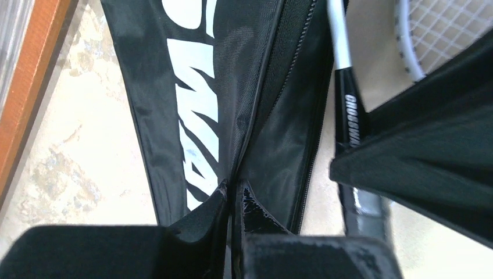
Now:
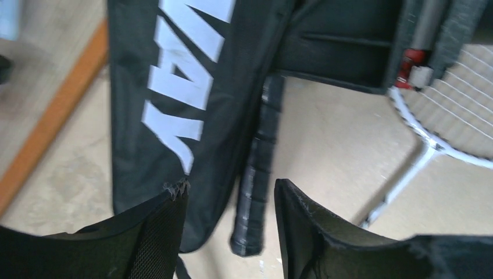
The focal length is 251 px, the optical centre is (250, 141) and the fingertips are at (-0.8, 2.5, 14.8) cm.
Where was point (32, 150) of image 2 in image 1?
[2, 152]
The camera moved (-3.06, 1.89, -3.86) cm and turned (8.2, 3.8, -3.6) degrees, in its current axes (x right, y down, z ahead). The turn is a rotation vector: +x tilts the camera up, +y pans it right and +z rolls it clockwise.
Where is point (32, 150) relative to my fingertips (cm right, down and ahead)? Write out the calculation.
Match in image 1: (2, 152)
Lens distortion: small
Corrected for the turn = (2, 152) rotated by (-8.2, -3.8, 3.6) degrees = (-38, 173)
Parallax in x = -38 - 32 = -70 px
Pixels from centre = -38 - 250 = -288 px
Depth = (focal length · move right - pixels from centre · move ahead) / parallax = (251 · (-3.06) - (-288) · (-3.86)) / (-70) = (-768.06 - 1111.68) / (-70) = -1879.74 / (-70) = 26.9 cm
Right of the camera ≈ -23.7 cm
Down from the camera ≈ 1.0 cm
From the fingertips = (right, down, depth) - fingertips = (-23.7, 1.0, 26.9) - (-0.8, 2.5, 14.8) = (-22.9, -1.5, 12.1) cm
Is that point where the fingertips would close? no
